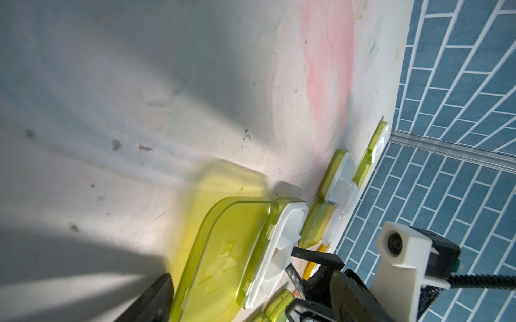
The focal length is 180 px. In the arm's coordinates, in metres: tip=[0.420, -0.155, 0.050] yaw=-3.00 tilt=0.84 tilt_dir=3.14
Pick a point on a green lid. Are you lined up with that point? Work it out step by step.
Green lid: at (232, 239)
Going straight down, the gripper lands at: (220, 244)
Gap right in the image: about 0.009 m
Gap up in the image: about -0.003 m
Image right, in the arm's axes = (cos(yaw), sin(yaw)) = (cos(-3.00), sin(-3.00)) = (-0.990, -0.141)
Image up, in the arm's axes = (-sin(yaw), cos(yaw)) = (0.141, -0.990)
Move = gap right * image right + gap up * image up = 0.009 * (-0.990, -0.141) + (-0.003) * (0.141, -0.990) = (-0.009, 0.002) m
Target = tip + move = (0.420, -0.155) + (-0.009, 0.002) = (0.411, -0.153) m
Length of the move = sqrt((-0.009)^2 + 0.002^2) = 0.009 m
Lined up (within 0.02 m)? 0.009 < 0.02, so yes
